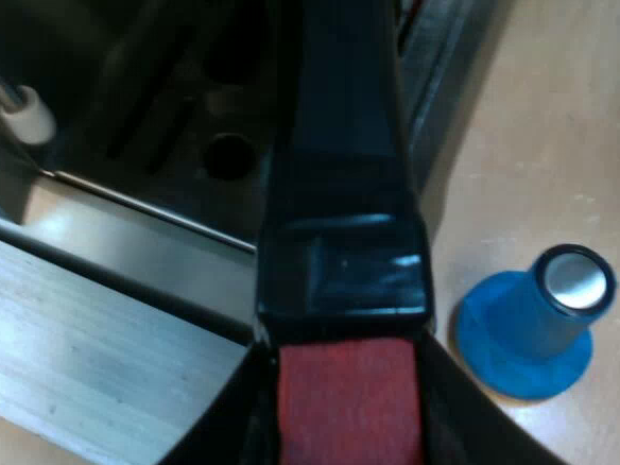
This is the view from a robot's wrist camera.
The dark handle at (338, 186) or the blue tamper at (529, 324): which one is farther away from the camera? The blue tamper.
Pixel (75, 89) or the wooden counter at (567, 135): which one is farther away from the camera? The wooden counter at (567, 135).
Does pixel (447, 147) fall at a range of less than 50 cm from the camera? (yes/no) Yes.
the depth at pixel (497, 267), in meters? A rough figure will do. Approx. 0.27 m.
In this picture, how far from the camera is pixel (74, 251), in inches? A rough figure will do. Approx. 9 in.
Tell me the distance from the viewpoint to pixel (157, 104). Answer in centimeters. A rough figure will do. Approx. 24 cm.
